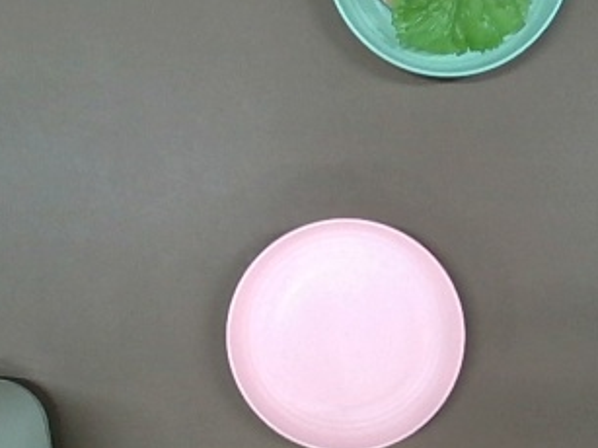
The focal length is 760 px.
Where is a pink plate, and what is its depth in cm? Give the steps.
Location: (345, 334)
Endpoints: (226, 336), (466, 336)
Size in the image = 466 - 226 = 240 px
Real size ≈ 20.1 cm
Depth = focal length · real size / size in the image = 760 · 20.1 / 240 = 63.7 cm
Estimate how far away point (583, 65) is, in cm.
62.7
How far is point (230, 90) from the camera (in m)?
0.63
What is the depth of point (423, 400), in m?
0.64
